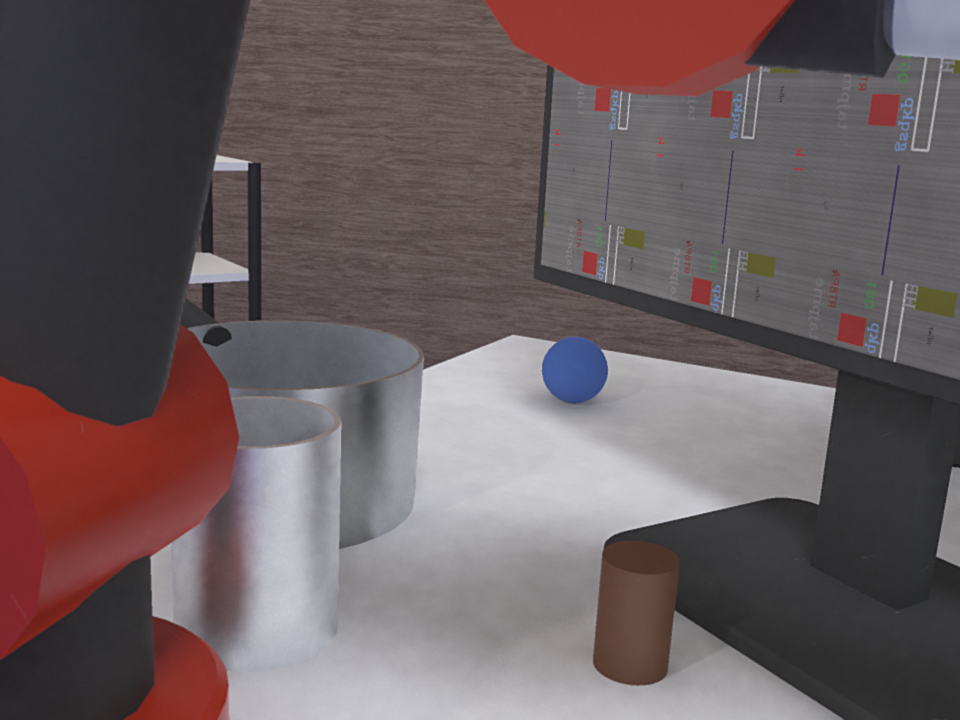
**Question:** What depth would a depth sensor at the camera report for pixel <310, 483> in millimeters? Roughly is fine. Return JSON.
**Answer:** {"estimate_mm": 426}

**Question:** Which lies at a shorter distance from the camera: the mug near <268, 541> or pixel <168, 591>? Return JSON.
**Answer:** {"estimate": "mug near <268, 541>"}

**Question:** Depth ordering question: the cylinder near <635, 612> in front of the ball near <574, 370> relative to the camera? Return JSON.
**Answer:** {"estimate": true}

**Question:** Quick one: depth of pixel <311, 74> in millimeters? Roughly is fine. Return JSON.
**Answer:** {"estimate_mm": 2861}

**Question:** distance between the ball near <574, 370> and the cylinder near <635, 612> in millimeters? Roughly is fine. Return JSON.
**Answer:** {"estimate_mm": 410}

**Question:** Pixel <143, 141> and pixel <351, 108>: which one is nearer to the camera? Return JSON.
**Answer:** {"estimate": "pixel <143, 141>"}

**Question:** I need the actual distance from pixel <310, 483> to the mug near <268, 541>, not the on-screen one. (Unit: millimeters) Roughly is fine. Return JSON.
**Answer:** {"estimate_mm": 30}

